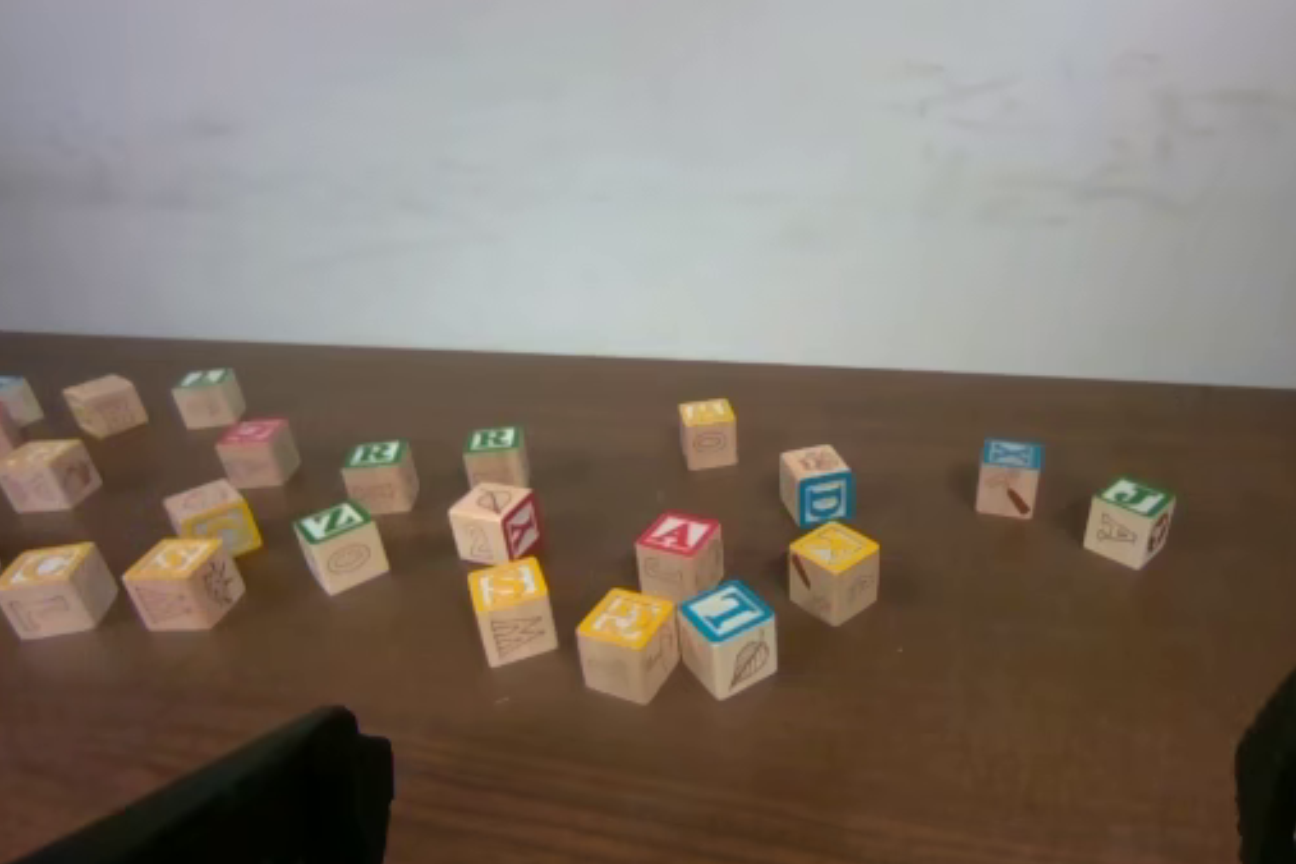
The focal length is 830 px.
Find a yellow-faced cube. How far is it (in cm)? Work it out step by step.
Pixel: (54, 589)
Endpoints: (48, 547), (62, 633)
Size in pixels = sqrt((62 - 48)^2 + (633 - 547)^2) = 87 px
Physical size ≈ 4.0 cm
Depth = focal length * physical size / size in pixels = 830 * 4.0 / 87 = 38.2 cm
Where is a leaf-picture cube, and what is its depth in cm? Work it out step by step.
Pixel: (724, 619)
Endpoints: (706, 594), (751, 683)
Size in pixels = sqrt((751 - 706)^2 + (683 - 594)^2) = 100 px
Physical size ≈ 4.1 cm
Depth = focal length * physical size / size in pixels = 830 * 4.1 / 100 = 34.0 cm
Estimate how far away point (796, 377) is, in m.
0.63
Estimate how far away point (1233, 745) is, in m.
0.31
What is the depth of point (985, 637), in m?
0.37
